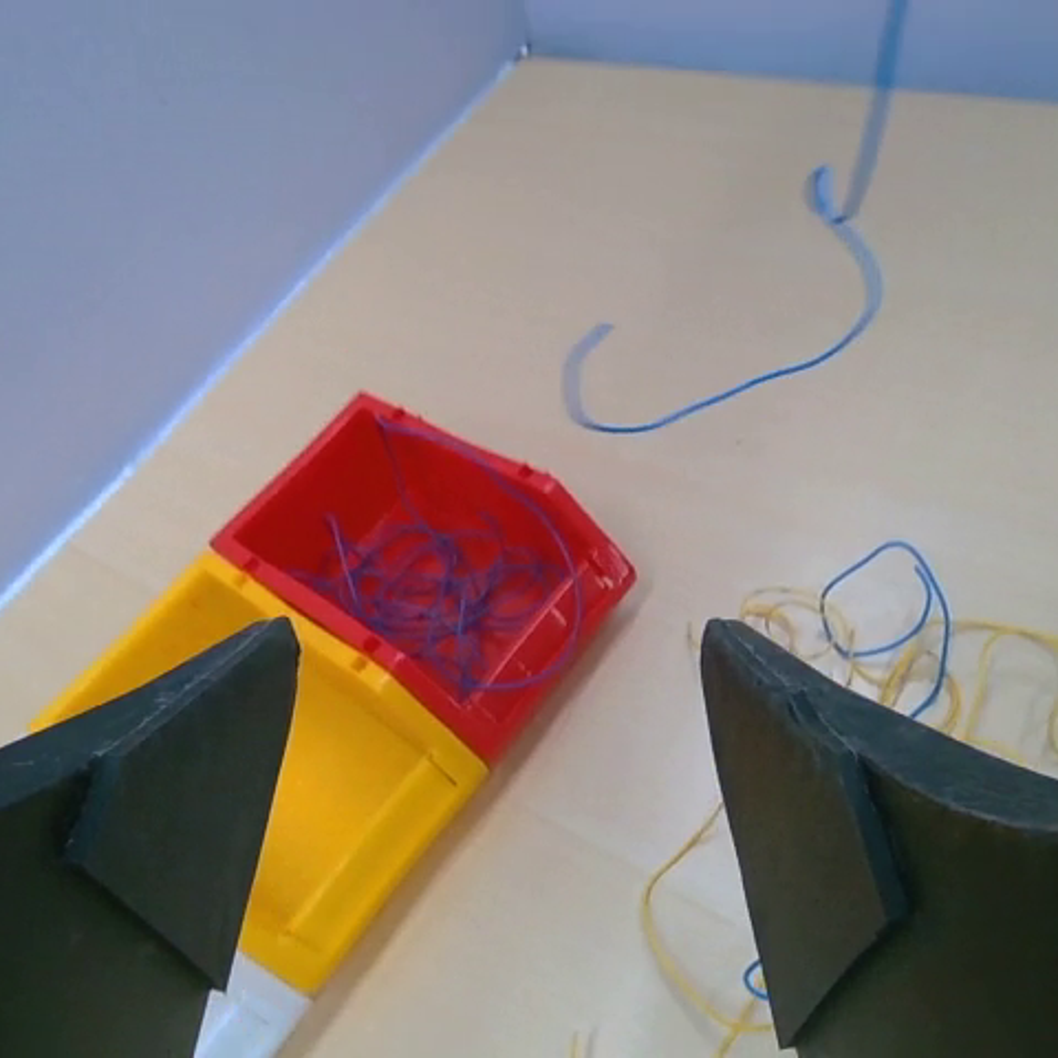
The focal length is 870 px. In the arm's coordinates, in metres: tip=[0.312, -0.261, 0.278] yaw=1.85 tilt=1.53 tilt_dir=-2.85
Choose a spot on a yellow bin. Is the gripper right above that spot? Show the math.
Yellow bin: at (375, 776)
Where the gripper would land: (672, 949)
Gap right in the image ~ -0.140 m
Gap up in the image ~ 0.086 m
Image right, in the arm's axes = (cos(yaw), sin(yaw)) = (cos(1.85), sin(1.85)) = (-0.276, 0.961)
Image up, in the arm's axes = (-sin(yaw), cos(yaw)) = (-0.961, -0.276)
Move = gap right * image right + gap up * image up = -0.140 * (-0.276, 0.961) + 0.086 * (-0.961, -0.276) = (-0.044, -0.158) m
Target = tip + move = (0.312, -0.261) + (-0.044, -0.158) = (0.268, -0.419) m
Length of the move = sqrt((-0.044)**2 + (-0.158)**2) = 0.164 m
Lined up (within 0.02 m)? 0.164 >= 0.02, so no
